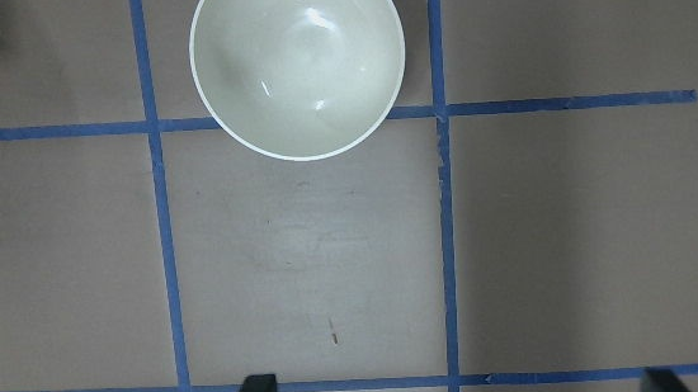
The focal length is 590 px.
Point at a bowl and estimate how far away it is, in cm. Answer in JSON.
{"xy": [297, 51], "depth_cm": 47.5}
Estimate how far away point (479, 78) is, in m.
0.480
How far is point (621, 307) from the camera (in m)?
0.508
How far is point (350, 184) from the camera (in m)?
0.497
